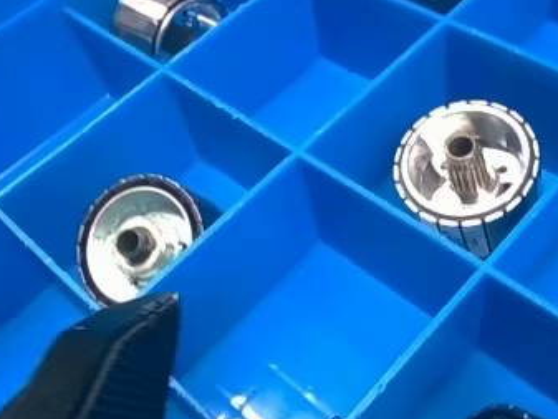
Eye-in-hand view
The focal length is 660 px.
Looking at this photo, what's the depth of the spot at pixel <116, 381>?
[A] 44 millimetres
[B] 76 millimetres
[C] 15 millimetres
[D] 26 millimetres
B
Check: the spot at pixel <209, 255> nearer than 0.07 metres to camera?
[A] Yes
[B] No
B
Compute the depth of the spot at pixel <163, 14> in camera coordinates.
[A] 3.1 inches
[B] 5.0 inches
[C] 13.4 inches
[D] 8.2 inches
D
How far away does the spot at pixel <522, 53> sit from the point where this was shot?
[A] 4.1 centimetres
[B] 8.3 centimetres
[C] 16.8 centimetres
C
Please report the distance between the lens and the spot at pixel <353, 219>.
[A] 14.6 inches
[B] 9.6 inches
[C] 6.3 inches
C
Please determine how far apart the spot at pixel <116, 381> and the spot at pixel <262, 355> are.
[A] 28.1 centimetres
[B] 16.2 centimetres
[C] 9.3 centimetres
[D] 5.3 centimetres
C
